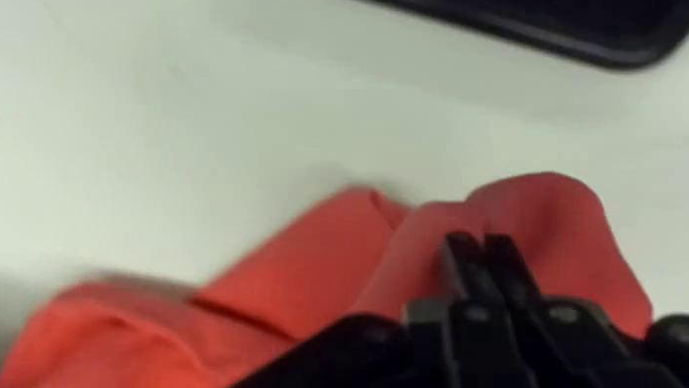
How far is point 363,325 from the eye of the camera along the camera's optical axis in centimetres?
12.1

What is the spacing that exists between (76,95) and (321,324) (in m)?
0.173

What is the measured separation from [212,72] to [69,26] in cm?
7.8

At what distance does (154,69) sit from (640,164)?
253 mm

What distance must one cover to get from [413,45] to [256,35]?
81 mm

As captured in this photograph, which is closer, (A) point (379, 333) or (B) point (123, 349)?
(A) point (379, 333)

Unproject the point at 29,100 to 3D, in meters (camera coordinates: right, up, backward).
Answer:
(-0.163, 0.049, -0.374)

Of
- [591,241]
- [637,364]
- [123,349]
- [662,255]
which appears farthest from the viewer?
[662,255]

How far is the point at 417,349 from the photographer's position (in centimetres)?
12.5

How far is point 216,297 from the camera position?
35.3 centimetres

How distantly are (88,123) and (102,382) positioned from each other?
133 mm

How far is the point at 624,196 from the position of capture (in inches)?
14.51

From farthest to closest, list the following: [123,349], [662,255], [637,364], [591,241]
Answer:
1. [662,255]
2. [123,349]
3. [591,241]
4. [637,364]

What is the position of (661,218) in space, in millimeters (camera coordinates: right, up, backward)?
(161, -13, -368)

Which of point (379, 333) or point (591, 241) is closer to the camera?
point (379, 333)

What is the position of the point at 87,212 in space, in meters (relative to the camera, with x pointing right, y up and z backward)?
(-0.133, -0.010, -0.373)

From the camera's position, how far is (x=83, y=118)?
0.374m

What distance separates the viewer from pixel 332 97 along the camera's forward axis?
371mm

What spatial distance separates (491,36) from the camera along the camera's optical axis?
358 mm

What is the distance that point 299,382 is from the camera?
0.107 m

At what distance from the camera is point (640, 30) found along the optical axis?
352 millimetres

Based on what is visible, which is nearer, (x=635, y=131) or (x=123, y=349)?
(x=123, y=349)

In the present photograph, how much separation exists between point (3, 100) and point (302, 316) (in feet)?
0.629
